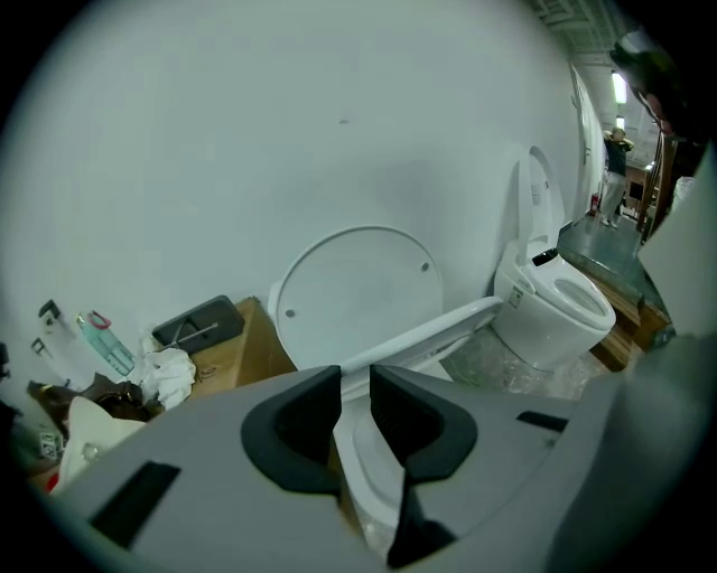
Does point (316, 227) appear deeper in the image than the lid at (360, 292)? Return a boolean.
True
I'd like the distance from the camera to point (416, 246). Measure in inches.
12.5
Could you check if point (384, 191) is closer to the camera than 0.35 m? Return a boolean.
False
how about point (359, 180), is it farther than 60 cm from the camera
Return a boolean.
False
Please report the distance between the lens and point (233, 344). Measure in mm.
356
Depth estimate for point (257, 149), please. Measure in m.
0.316
